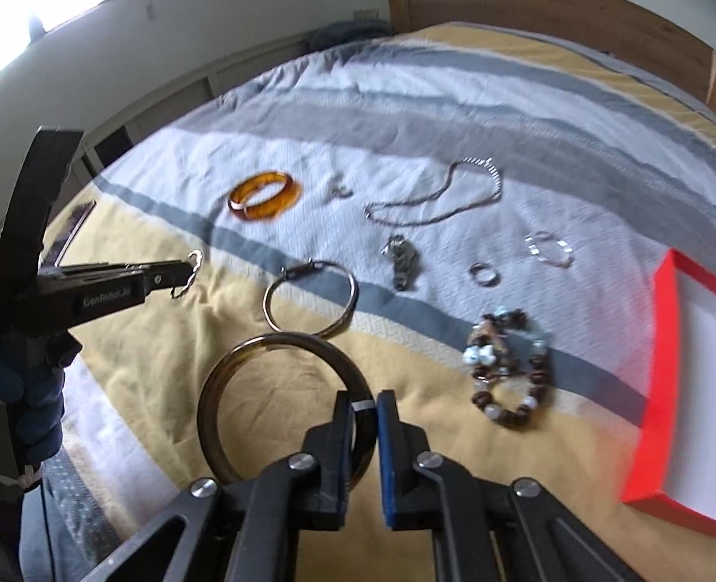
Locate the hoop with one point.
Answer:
[192, 278]

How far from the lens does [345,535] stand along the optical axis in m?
0.121

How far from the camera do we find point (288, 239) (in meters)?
0.270

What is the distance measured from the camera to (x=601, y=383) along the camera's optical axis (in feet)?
0.481

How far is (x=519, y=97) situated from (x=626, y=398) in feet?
1.898

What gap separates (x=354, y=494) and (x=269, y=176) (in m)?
0.320

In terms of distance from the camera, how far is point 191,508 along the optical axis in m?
0.050

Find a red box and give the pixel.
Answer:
[665, 377]

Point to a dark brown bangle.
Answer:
(243,356)

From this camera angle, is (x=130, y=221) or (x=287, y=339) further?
(x=130, y=221)

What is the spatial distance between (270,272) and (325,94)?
489 mm

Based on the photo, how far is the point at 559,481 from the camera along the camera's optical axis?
0.384 ft

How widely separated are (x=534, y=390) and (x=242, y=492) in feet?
0.505

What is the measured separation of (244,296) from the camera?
233 millimetres

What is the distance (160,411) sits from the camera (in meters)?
0.180

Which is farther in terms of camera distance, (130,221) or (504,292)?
(130,221)

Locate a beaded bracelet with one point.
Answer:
(512, 372)

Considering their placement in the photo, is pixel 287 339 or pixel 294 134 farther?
pixel 294 134

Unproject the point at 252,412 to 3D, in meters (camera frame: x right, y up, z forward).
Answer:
(-0.062, -0.069, 0.168)

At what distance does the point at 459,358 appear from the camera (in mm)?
176

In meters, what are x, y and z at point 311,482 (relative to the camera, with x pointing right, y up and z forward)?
(-0.012, -0.047, 0.068)
